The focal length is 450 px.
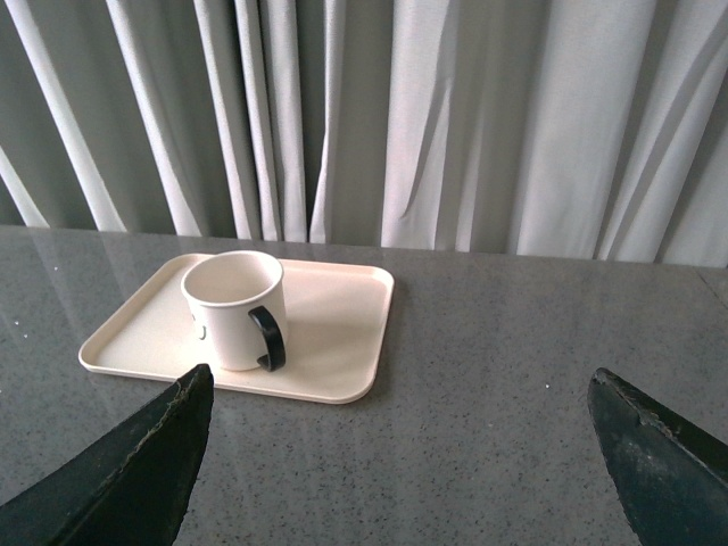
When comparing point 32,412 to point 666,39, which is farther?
point 666,39

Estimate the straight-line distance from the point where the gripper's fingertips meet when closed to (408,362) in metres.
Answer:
0.361

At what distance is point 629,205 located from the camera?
54.6 cm

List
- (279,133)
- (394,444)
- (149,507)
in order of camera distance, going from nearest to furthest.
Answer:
(149,507), (394,444), (279,133)

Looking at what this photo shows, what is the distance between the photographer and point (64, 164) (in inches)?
27.49

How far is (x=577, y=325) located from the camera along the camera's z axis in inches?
19.63

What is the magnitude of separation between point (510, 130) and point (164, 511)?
22.31 inches

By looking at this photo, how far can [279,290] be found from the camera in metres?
0.419

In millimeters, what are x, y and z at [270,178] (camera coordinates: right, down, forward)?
(-129, -138, 620)

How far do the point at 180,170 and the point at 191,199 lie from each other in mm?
48

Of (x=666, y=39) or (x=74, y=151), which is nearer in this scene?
(x=666, y=39)

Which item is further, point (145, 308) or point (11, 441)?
point (145, 308)

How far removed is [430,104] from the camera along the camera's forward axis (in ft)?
1.647

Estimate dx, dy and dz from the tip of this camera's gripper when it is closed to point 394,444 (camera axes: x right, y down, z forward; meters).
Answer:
(0.016, 0.113, 0.270)

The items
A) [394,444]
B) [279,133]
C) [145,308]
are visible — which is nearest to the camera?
[394,444]

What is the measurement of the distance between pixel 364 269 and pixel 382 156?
0.502 feet

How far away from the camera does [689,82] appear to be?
0.453 meters

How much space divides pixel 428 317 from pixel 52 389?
38.5cm

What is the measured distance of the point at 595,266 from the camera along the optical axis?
2.004 ft

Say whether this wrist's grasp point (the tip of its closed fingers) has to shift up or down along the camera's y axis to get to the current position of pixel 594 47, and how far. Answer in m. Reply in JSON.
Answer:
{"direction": "up", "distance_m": 0.257}

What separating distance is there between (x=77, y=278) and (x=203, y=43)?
34.7 cm

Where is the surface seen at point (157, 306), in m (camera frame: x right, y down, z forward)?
(-0.247, 0.034, 0.540)

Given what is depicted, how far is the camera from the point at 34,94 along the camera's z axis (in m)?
0.642

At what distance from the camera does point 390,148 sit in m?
0.559

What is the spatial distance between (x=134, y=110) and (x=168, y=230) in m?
0.188

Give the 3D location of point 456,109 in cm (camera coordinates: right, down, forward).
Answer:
(10.5, -19.2, 51.2)

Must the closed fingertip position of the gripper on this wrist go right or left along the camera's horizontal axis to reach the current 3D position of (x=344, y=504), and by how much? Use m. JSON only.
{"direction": "left", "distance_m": 0.023}
